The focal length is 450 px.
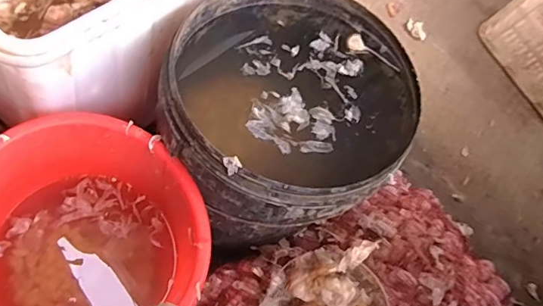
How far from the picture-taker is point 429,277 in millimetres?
807

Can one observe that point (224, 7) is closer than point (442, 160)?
Yes

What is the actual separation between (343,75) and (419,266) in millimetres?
365

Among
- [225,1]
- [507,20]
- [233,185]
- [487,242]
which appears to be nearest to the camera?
[233,185]

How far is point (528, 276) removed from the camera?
40.94 inches

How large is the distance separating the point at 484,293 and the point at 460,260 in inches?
2.54

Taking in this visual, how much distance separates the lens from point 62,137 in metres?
0.62

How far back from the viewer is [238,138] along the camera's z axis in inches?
31.64

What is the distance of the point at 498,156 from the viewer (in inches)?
45.22

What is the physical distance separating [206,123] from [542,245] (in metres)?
0.79

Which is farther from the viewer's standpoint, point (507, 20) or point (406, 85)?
point (507, 20)

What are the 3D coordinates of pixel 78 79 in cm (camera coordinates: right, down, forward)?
(-27.5, -10.6, 61.4)

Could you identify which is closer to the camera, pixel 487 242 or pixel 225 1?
pixel 225 1

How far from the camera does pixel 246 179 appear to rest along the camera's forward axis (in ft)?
1.84

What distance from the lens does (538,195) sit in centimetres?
115.7

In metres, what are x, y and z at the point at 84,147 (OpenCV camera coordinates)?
(-0.288, -0.010, 0.658)

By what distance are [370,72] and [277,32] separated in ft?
0.49

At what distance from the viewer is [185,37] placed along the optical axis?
2.210 ft

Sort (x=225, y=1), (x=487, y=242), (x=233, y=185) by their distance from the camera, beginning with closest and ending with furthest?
1. (x=233, y=185)
2. (x=225, y=1)
3. (x=487, y=242)

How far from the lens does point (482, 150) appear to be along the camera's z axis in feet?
3.73

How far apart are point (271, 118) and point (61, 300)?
0.46m

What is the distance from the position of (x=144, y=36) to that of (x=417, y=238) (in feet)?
1.90

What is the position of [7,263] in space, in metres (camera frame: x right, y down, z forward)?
(-0.448, 0.185, 0.688)
